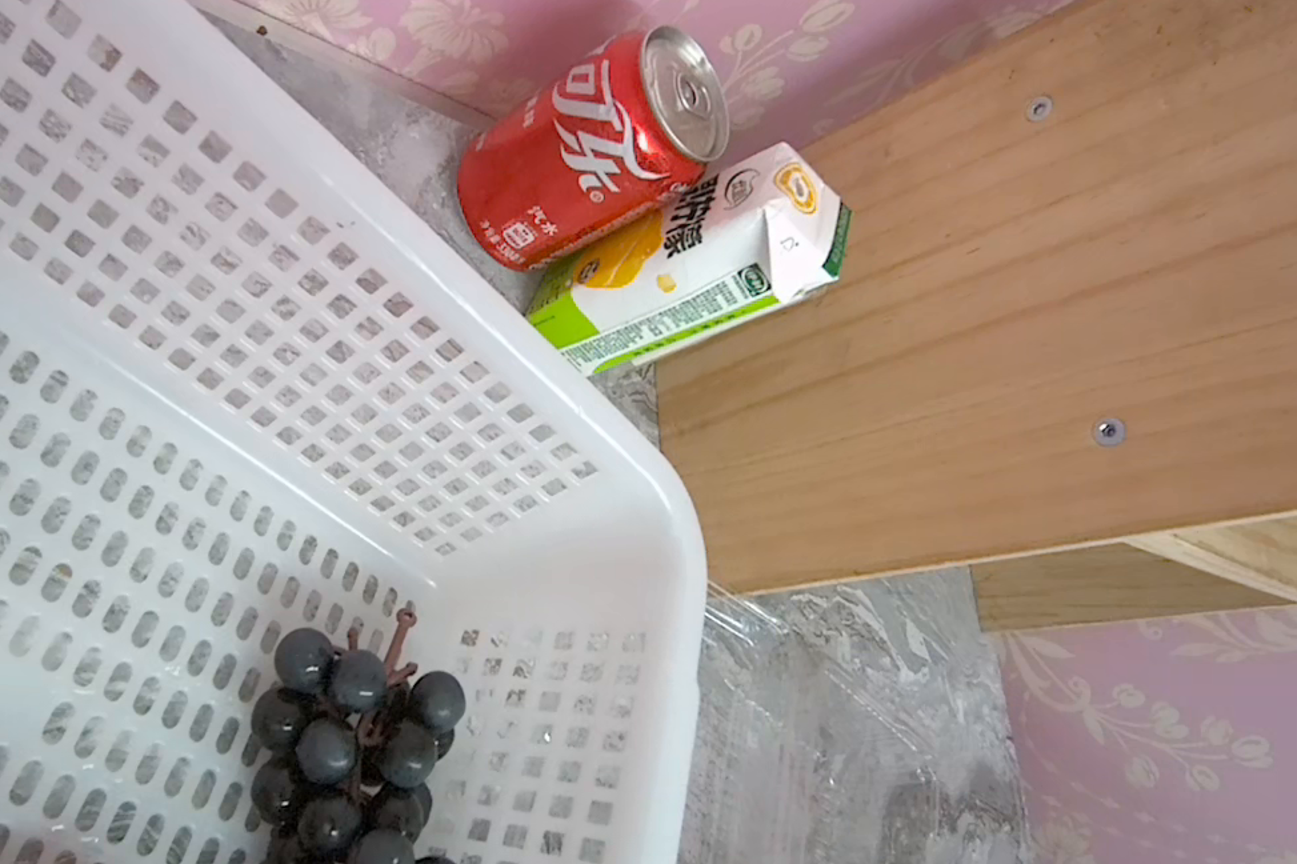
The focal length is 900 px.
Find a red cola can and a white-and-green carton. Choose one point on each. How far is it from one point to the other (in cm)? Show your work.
Red cola can: pixel (573, 164), depth ≈ 36.3 cm
White-and-green carton: pixel (743, 243), depth ≈ 35.6 cm
Gap in the image plane ≈ 7.4 cm
Depth gap = 36.3 - 35.6 = 0.7 cm
Straight-line distance = √(gap in the image plane² + depth gap²) = √(7.4² + 0.7²) = 7.4 cm
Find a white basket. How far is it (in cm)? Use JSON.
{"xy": [93, 398], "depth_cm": 28.2}
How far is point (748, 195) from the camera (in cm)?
35.7
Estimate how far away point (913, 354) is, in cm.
38.6
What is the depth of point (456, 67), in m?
0.436
